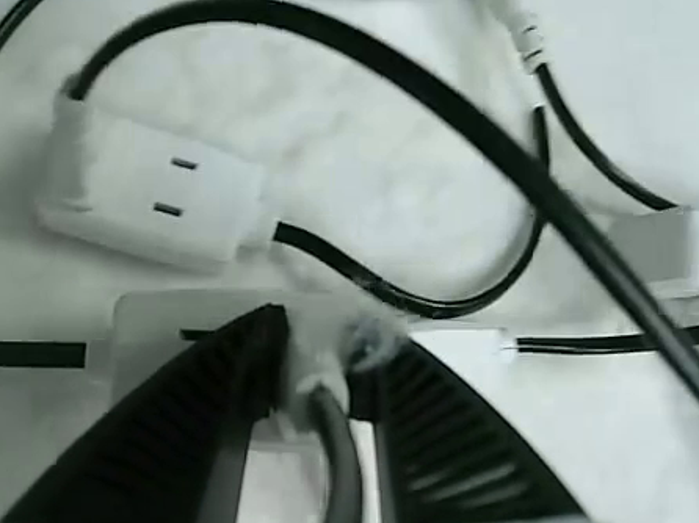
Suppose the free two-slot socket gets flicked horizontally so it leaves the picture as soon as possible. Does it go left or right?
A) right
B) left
B
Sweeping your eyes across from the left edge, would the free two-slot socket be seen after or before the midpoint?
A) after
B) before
B
